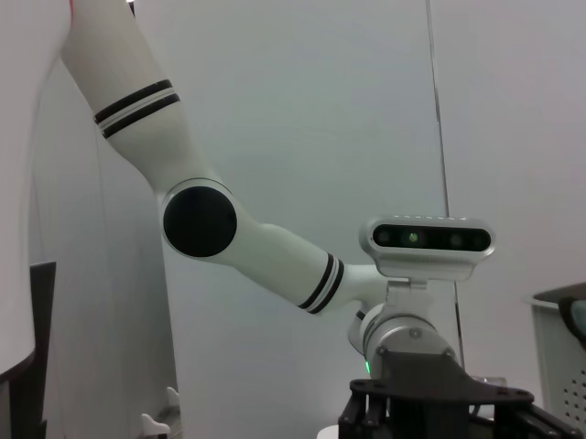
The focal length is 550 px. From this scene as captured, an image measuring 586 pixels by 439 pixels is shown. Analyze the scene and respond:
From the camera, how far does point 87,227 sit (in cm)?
219.1

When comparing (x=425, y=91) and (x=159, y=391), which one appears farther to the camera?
(x=159, y=391)

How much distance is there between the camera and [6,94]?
30.4cm

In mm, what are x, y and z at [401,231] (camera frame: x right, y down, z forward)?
(70, 7, 379)

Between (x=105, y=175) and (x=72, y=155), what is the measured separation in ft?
0.638

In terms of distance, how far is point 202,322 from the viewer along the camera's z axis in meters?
0.754

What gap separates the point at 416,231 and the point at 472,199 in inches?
14.30

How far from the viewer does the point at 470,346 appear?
72.1 cm

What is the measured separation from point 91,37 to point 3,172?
0.542ft

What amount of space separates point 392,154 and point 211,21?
0.292 metres

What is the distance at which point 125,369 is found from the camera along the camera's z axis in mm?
2341

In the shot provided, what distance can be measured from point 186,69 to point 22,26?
422 millimetres

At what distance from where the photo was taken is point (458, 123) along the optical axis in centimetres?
70.5

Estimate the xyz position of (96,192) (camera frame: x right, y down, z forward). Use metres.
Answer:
(-0.823, -0.116, 2.269)

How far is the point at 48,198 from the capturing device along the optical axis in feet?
6.579

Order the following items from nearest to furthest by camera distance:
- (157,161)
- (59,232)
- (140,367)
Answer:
(157,161)
(59,232)
(140,367)

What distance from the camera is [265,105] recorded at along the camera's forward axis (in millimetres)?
726

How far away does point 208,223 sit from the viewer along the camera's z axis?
452mm

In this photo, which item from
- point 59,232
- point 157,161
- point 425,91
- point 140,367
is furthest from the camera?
point 140,367

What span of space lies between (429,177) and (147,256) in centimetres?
205.7

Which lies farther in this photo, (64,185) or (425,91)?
(64,185)

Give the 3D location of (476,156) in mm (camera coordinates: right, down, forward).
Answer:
(225, -81, 706)

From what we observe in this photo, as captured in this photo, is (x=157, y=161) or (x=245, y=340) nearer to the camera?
(x=157, y=161)
